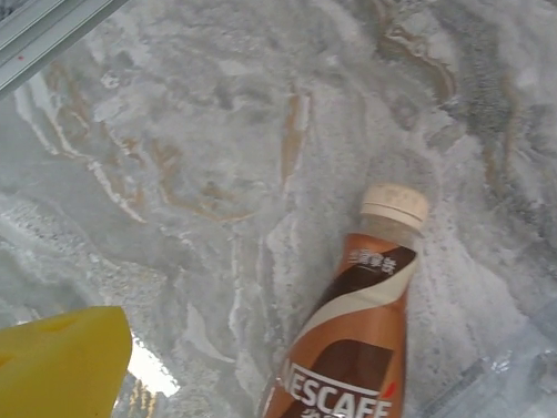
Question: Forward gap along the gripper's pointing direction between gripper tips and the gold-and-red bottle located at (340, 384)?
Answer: The gold-and-red bottle located at (340, 384): 2.0 in.

